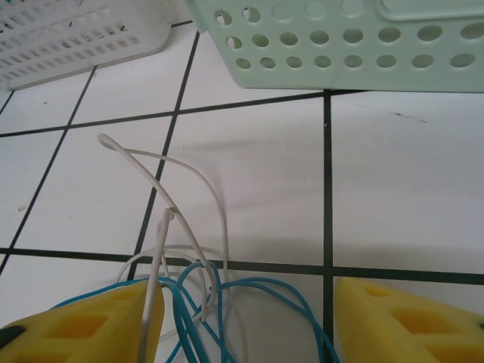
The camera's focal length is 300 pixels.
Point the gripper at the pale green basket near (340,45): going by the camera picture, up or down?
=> It's up.
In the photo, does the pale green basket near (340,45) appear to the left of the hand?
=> Nope.
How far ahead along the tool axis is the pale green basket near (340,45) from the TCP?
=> The pale green basket near (340,45) is 0.084 m ahead.
